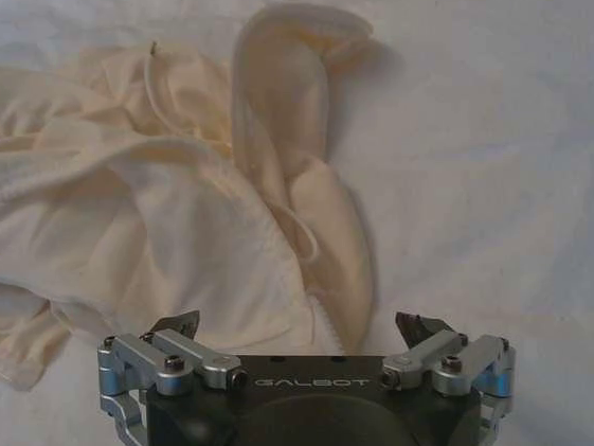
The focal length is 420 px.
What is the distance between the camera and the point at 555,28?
1.126 feet

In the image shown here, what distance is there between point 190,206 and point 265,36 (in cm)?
16.0

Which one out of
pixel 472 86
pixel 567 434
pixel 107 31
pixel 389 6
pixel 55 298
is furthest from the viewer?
pixel 107 31

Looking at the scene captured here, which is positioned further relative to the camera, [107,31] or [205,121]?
[107,31]

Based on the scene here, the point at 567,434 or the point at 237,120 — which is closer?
the point at 567,434

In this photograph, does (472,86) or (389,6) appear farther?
(389,6)

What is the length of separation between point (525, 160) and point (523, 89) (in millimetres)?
65

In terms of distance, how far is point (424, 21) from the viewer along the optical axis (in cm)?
38.3

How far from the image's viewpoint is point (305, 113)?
1.083 ft

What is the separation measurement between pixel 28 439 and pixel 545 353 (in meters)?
0.340

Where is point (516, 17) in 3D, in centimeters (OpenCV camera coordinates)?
(18.5, -17.4, 35.8)

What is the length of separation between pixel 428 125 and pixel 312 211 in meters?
0.120

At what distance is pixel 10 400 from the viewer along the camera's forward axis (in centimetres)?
29.3

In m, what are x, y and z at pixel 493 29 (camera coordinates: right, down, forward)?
(0.167, -0.165, 0.359)

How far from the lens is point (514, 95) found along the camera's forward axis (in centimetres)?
32.3

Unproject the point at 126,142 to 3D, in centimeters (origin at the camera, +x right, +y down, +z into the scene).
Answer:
(-11.3, -5.3, 26.9)

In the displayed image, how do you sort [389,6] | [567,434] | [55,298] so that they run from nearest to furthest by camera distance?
[567,434], [55,298], [389,6]

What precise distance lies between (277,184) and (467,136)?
14.9 cm

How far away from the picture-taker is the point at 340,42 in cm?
36.2

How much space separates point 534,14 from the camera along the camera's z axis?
0.355 metres

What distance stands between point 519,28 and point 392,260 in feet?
0.763

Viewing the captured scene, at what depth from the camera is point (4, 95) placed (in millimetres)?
332

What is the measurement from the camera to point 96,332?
285 mm
